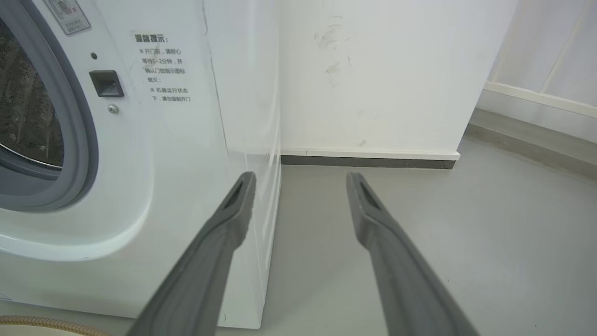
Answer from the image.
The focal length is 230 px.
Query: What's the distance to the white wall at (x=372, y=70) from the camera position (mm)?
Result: Approximately 731 mm
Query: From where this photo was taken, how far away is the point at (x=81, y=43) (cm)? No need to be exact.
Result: Approximately 17 cm
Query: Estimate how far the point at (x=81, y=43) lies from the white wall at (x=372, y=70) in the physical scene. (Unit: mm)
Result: Approximately 720 mm
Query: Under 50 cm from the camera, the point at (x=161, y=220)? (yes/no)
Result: Yes
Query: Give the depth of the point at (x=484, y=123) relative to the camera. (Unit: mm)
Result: Approximately 1191 mm
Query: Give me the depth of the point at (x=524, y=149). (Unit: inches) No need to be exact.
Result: Approximately 41 in
